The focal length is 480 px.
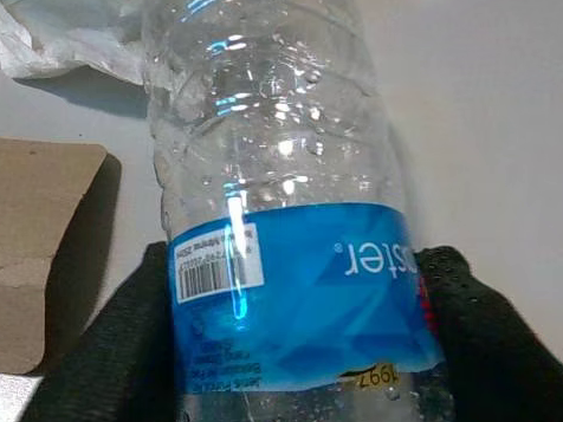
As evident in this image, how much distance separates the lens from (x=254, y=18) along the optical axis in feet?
0.33

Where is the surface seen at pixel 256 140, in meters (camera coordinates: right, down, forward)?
(-0.005, -0.013, 0.087)

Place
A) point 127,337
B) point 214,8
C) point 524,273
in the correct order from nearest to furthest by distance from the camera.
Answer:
point 127,337, point 214,8, point 524,273

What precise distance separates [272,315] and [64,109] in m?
0.11

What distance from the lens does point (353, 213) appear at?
0.256 ft

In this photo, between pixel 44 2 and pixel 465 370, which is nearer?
pixel 465 370

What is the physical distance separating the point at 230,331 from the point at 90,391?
2.0 centimetres

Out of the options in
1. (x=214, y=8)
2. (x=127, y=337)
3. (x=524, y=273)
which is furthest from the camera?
(x=524, y=273)

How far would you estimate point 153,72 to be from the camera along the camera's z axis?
10.6 centimetres

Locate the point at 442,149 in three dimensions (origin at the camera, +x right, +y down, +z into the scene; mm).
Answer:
(49, -19, 148)

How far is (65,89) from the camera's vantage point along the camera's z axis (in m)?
0.15

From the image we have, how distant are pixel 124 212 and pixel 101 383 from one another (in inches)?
2.78

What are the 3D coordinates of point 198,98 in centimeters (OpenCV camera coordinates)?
(-1.7, -2.2, 9.5)

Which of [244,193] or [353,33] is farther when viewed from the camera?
[353,33]

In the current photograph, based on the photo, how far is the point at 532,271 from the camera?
13.0cm

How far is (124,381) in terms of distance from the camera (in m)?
0.06

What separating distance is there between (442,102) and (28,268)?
0.427 feet

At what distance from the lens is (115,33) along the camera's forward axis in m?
0.15

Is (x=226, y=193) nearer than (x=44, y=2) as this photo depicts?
Yes

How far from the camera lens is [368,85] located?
11.1 centimetres

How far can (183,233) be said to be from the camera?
0.266 ft

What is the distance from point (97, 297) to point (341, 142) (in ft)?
0.22
